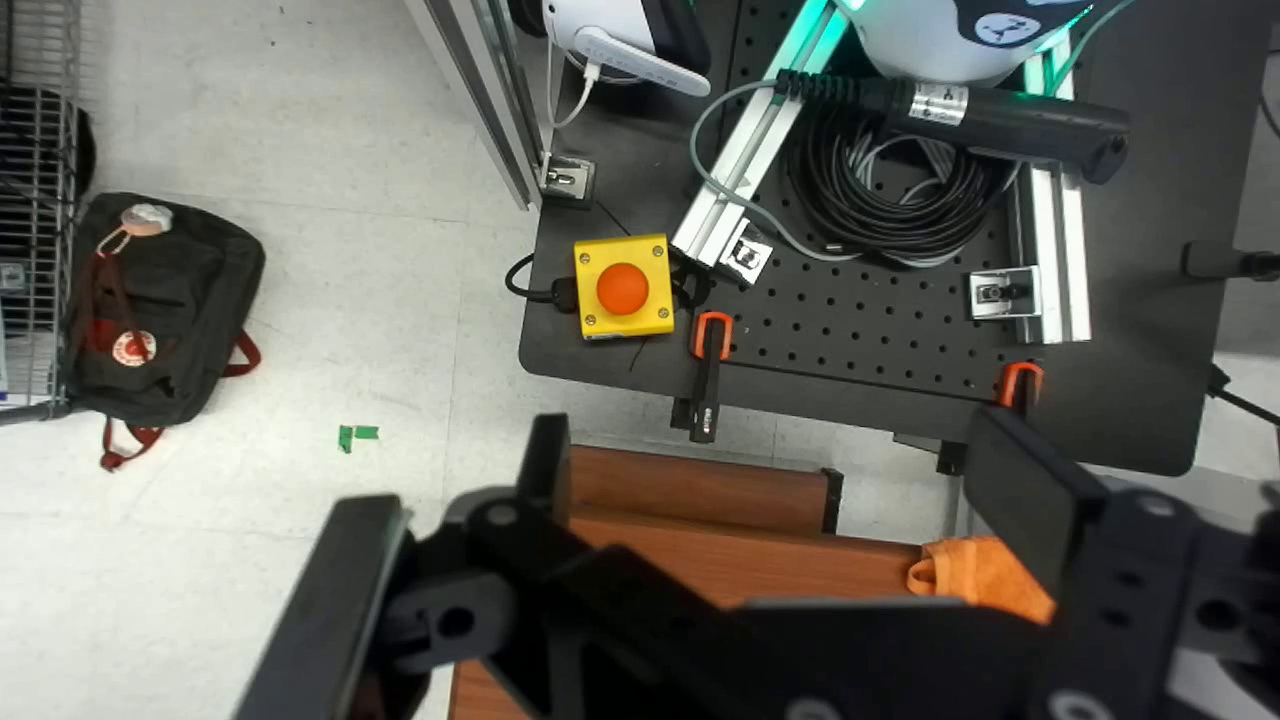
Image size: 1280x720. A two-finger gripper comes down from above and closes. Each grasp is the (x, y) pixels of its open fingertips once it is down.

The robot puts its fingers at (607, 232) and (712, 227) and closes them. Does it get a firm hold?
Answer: No

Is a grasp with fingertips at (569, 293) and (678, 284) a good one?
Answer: Yes

